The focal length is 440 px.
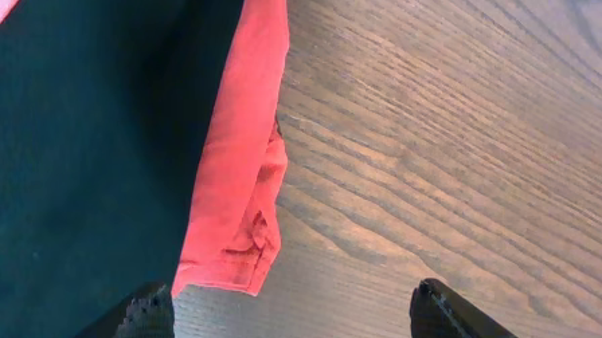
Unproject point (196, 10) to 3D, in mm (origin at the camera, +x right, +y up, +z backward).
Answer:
(-52, 80, -215)

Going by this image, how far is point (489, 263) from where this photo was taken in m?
0.325

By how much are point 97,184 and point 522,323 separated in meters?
0.316

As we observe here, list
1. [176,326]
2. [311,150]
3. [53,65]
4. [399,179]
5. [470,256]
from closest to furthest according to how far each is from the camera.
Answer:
[53,65], [176,326], [311,150], [399,179], [470,256]

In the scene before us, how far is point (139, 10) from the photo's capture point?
7.81 inches

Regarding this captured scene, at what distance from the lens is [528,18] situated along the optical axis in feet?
1.084

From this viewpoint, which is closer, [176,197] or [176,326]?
[176,197]

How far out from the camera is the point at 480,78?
31.6cm

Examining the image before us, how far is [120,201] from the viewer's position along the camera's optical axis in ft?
0.685

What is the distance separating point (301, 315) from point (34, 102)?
0.614ft

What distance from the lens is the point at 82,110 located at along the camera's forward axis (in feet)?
0.635

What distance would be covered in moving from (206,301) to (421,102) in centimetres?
18.8

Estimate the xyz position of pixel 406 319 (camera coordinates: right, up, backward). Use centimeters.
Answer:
(7.1, -10.2, -30.0)

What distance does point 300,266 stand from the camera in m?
0.270

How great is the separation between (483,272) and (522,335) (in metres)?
0.065

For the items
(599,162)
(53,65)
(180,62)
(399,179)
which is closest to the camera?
(53,65)

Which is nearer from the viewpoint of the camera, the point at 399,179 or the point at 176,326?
the point at 176,326

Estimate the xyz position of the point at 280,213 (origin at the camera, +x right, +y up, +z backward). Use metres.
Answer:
(-0.013, -0.027, -0.264)

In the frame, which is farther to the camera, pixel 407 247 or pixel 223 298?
pixel 407 247

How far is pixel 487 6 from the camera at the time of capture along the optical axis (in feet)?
1.035

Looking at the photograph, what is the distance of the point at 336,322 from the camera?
281 mm

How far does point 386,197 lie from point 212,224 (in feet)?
0.388

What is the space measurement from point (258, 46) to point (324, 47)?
51mm
